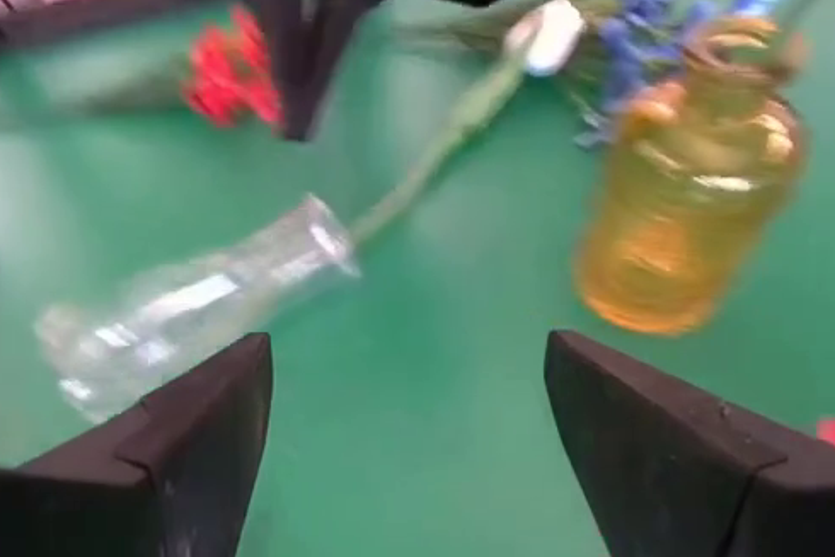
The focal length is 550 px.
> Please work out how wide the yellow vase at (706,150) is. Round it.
It's about 6 centimetres across.
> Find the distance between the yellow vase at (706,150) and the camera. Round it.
Around 18 centimetres.
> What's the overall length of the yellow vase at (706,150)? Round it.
I'd say 12 centimetres.
